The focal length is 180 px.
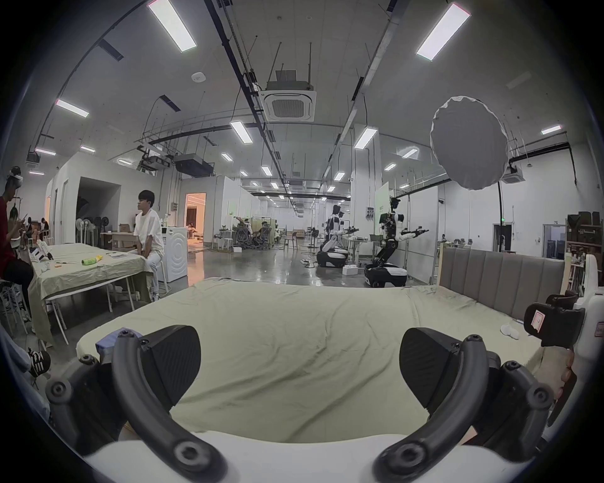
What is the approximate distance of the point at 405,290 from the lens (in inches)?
46.77

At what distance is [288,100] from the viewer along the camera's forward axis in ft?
8.567

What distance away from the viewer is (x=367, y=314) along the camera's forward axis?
0.806 metres

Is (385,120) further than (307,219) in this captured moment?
No

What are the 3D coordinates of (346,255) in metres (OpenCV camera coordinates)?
(1.179, 0.359, 4.652)

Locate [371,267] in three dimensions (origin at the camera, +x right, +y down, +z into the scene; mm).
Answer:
(1179, 421, 2872)

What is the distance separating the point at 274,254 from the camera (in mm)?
6170

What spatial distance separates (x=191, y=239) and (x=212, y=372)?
8.224m

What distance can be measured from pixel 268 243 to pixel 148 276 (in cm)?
619.4

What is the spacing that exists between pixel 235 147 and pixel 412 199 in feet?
26.905

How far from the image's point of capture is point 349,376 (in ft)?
1.289

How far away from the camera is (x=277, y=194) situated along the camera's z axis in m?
7.979

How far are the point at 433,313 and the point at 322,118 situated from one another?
706.2cm

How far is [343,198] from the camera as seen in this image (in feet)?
26.282

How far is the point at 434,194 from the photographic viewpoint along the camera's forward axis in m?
2.467

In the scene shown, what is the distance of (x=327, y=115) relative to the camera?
549.5 cm

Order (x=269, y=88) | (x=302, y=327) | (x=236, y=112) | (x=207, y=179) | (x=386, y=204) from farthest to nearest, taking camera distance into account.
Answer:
(x=207, y=179)
(x=236, y=112)
(x=386, y=204)
(x=269, y=88)
(x=302, y=327)

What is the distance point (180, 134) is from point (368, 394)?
6.434m

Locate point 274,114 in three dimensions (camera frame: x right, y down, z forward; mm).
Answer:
(-571, -2645, 3054)

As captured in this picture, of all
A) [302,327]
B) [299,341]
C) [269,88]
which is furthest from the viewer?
[269,88]

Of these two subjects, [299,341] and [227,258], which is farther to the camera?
[227,258]

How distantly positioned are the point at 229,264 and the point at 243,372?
4.217 metres

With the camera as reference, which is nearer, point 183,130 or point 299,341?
point 299,341
